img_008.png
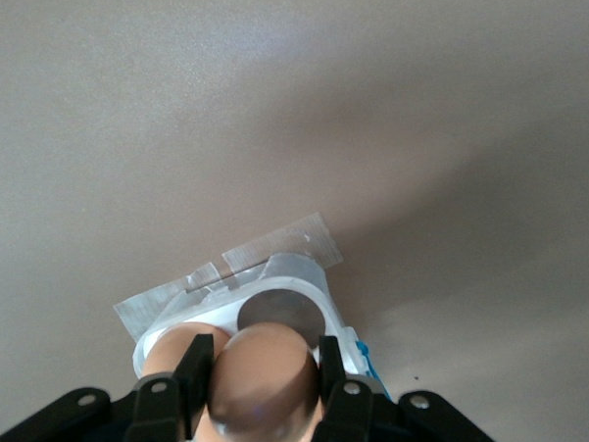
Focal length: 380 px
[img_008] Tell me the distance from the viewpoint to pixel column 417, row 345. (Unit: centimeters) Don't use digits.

twenty-two centimetres

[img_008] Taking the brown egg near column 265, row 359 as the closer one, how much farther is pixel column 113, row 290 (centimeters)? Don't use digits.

seven centimetres

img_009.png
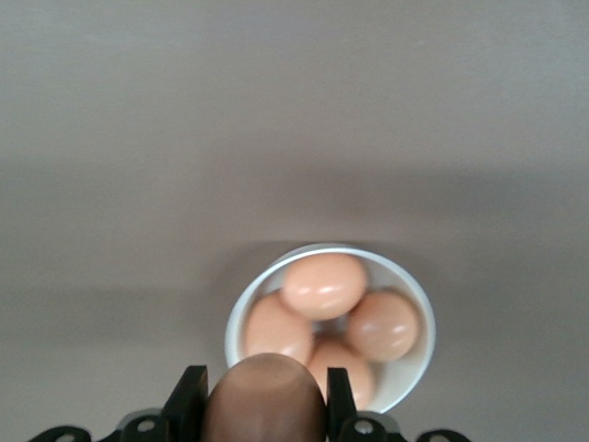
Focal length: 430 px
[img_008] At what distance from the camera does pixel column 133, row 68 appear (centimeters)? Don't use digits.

seventeen centimetres

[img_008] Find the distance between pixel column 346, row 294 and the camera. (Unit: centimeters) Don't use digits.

twenty-one centimetres

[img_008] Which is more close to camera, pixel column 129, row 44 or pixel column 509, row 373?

pixel column 129, row 44

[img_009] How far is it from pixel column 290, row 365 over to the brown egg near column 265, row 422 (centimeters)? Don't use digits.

two centimetres

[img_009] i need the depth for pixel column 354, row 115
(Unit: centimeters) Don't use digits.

twenty-six centimetres

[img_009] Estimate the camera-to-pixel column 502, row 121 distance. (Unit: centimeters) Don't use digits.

twenty-six centimetres

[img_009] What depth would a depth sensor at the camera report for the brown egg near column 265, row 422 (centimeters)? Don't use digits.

thirteen centimetres

